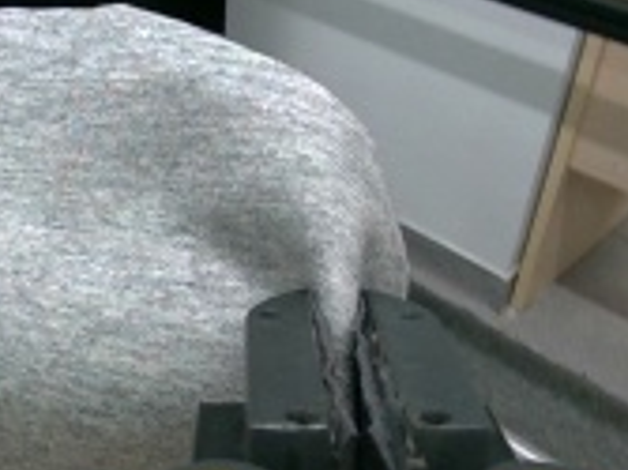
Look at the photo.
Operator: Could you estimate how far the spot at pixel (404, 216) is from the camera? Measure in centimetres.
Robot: 165.5 cm
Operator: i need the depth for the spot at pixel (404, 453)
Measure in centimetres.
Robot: 7.9 cm
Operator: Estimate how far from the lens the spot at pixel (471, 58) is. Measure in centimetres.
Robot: 140.6 cm
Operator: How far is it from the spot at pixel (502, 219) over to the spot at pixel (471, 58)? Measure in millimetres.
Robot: 291 mm
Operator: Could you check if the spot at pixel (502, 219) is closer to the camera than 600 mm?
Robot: no
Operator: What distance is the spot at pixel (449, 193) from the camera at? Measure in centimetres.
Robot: 155.5 cm
